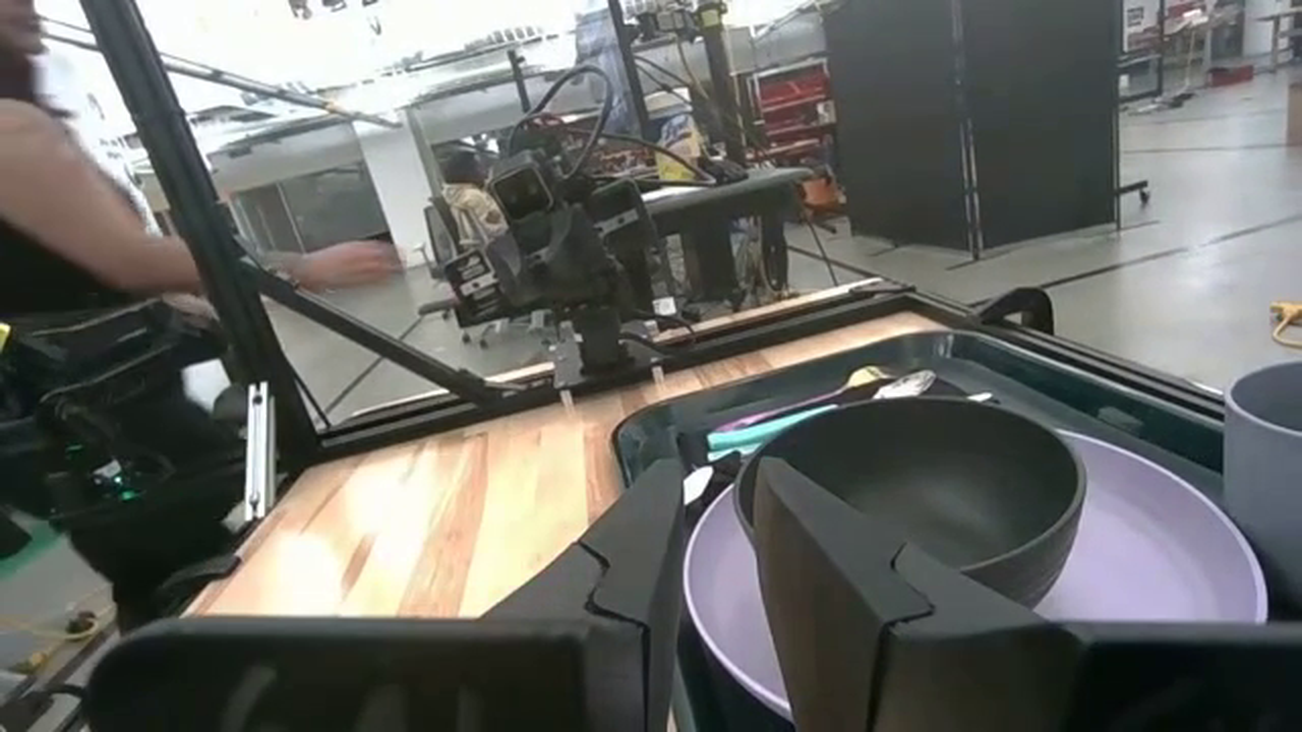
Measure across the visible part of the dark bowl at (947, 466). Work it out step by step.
Real size ≈ 15.0 cm
Edges: (766, 447), (1076, 522)
Size in the image = √((1076 − 766)² + (522 − 447)²) = 319 px
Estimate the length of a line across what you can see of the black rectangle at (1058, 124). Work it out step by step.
Real size ≈ 81.2 cm
Edges: (971, 124), (1113, 124)
Size in the image = 1113 − 971 = 142 px
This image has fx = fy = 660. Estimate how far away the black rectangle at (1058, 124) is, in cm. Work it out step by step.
Distance from the camera = focal length × real size ÷ size in the image = 660 × 81.2 ÷ 142 = 377.4 cm
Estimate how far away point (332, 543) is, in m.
0.56
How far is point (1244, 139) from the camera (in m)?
4.79
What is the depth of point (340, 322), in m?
0.73
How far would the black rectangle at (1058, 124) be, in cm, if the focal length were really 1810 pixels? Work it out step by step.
Distance from the camera = focal length × real size ÷ size in the image = 1810 × 81.2 ÷ 142 = 1035.0 cm
